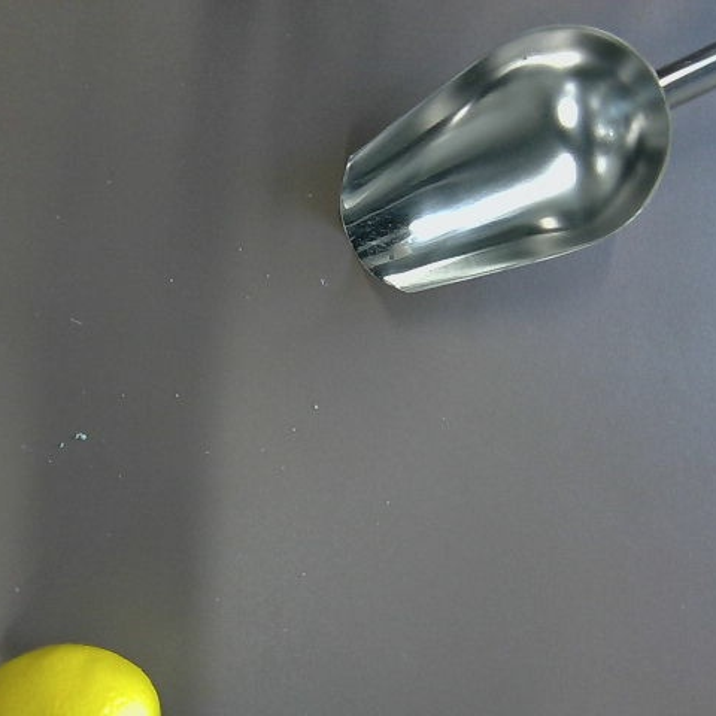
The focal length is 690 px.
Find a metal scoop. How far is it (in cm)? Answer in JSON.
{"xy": [512, 157], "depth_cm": 31.6}
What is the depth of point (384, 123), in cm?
34.1
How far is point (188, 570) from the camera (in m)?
0.35
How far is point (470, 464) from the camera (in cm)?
35.1
